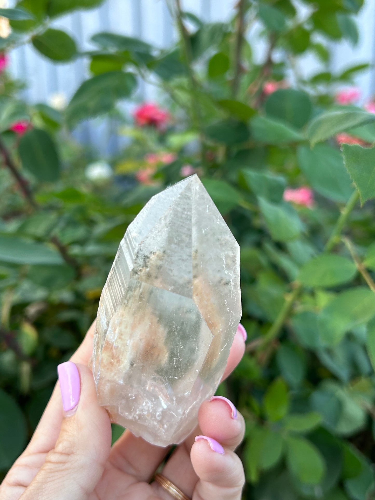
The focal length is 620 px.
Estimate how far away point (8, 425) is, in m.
0.355
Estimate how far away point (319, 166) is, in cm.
34.9
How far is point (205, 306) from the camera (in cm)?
22.9
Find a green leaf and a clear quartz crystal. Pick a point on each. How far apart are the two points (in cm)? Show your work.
Green leaf: pixel (99, 95), depth ≈ 37.4 cm
Clear quartz crystal: pixel (167, 315), depth ≈ 22.6 cm
Gap in the image plane ≈ 12.5 cm
Depth gap = 37.4 - 22.6 = 14.8 cm
Total distance = √(gap in the image plane² + depth gap²) = √(12.5² + 14.8²) = 19.4 cm
